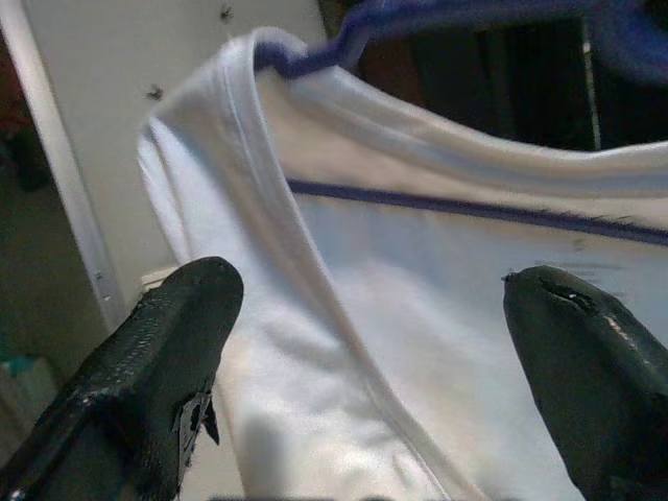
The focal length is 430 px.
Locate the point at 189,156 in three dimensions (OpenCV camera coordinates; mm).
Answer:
(-52, -34, 152)

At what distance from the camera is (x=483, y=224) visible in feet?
0.526

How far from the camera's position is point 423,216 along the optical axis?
16.7 centimetres

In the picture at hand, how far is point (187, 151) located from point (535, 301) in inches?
4.83

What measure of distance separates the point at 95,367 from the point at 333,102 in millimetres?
110

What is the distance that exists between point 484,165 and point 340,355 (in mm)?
83

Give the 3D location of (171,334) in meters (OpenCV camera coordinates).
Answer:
(-0.026, 0.014, 0.069)

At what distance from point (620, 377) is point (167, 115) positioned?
5.90 inches

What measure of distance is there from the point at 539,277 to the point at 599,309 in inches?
0.64

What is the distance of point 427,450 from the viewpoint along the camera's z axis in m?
0.151

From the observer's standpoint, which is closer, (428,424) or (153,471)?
(153,471)

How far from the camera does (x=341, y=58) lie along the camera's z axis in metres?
0.121

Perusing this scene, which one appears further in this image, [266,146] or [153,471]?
[266,146]

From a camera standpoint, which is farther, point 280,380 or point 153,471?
point 280,380

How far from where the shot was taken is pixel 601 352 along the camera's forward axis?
6.8cm

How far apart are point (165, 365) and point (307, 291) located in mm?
89

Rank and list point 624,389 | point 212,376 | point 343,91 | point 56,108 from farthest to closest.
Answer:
point 56,108, point 343,91, point 212,376, point 624,389

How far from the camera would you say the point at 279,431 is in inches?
5.44

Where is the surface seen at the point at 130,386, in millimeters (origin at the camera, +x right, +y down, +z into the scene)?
(-29, 19, 59)

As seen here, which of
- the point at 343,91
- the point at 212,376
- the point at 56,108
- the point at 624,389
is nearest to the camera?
the point at 624,389

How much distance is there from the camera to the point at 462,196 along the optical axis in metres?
0.157

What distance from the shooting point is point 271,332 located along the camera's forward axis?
0.493 feet

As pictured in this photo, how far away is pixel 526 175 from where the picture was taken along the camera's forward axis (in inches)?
5.79
